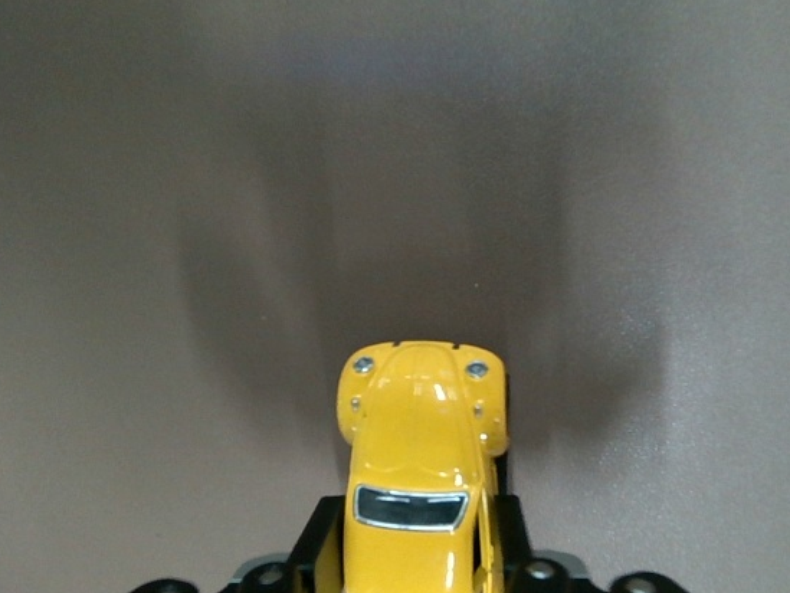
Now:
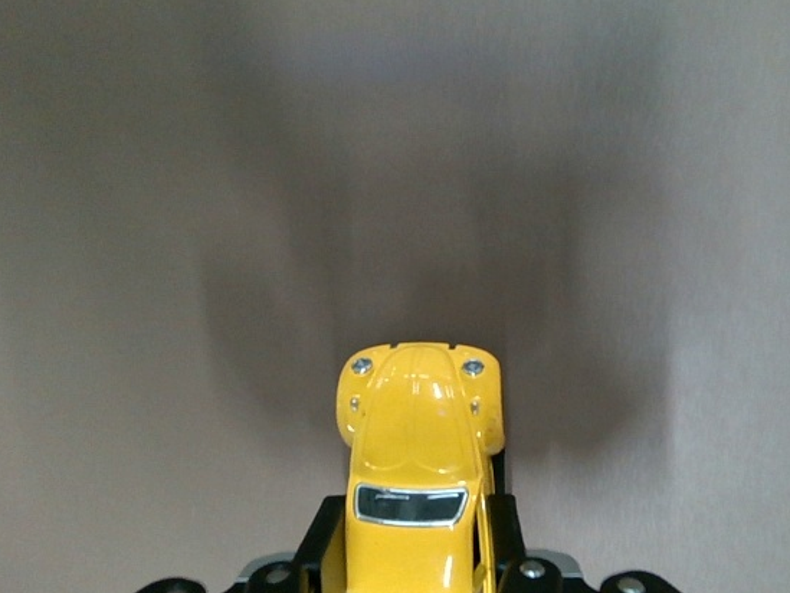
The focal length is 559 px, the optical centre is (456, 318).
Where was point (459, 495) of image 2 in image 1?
moved
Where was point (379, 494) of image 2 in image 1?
moved
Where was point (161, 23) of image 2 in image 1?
[198, 412]
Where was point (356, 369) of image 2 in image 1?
moved
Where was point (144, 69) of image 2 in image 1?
[183, 448]
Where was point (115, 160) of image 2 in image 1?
[159, 519]
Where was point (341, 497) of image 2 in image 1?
on the gripper
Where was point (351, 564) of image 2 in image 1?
moved
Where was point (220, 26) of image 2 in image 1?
[254, 421]
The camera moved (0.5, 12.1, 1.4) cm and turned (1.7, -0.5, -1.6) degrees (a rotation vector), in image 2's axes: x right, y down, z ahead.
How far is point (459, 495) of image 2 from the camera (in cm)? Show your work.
In image 1: it moved, so can't triangulate
Estimated depth ~ 13.4 cm
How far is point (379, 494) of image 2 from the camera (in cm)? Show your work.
In image 1: it moved, so can't triangulate
Estimated depth ~ 13.5 cm
